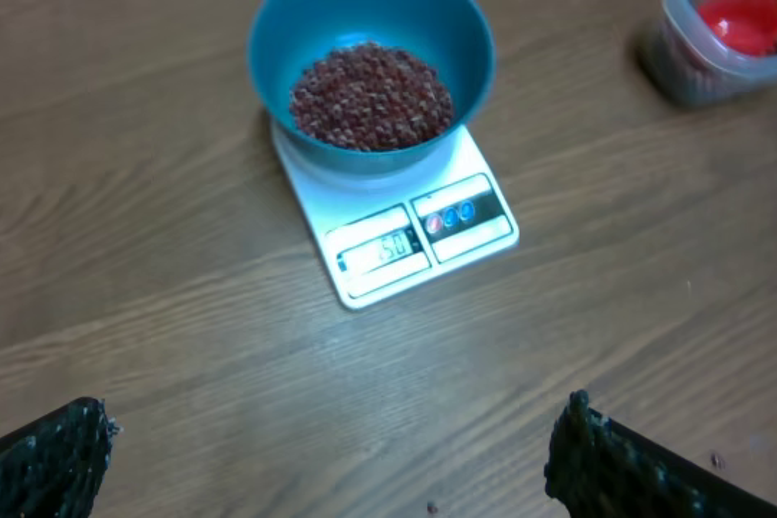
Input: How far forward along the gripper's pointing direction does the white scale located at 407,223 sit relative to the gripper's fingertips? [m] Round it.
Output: Approximately 0.27 meters.
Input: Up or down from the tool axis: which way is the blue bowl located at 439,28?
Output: Shift up.
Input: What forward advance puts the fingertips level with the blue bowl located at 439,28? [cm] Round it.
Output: 33 centimeters forward.
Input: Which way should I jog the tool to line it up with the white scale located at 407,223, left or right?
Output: Right, that's it.
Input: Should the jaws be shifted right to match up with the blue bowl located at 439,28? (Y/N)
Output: Y
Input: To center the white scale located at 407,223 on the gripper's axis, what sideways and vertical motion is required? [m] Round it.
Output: It's 0.06 meters right and 0.06 meters down.
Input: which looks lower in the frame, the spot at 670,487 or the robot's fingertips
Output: The spot at 670,487 is lower in the frame.
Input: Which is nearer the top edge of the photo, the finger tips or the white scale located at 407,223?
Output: The white scale located at 407,223 is closer to the top edge than the finger tips.
